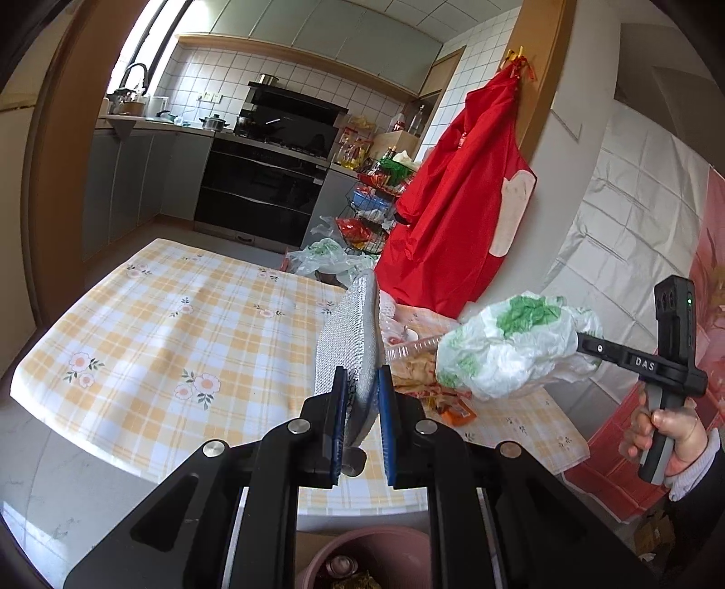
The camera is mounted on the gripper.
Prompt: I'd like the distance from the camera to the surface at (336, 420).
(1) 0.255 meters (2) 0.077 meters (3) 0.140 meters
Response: 2

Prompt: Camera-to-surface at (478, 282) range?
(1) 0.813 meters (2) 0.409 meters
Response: 1

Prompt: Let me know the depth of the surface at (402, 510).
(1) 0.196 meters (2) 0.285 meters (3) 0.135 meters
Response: 2

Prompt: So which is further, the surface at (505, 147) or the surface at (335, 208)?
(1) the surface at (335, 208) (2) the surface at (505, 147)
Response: 1

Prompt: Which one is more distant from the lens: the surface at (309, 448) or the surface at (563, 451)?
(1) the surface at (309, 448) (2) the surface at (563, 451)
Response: 2

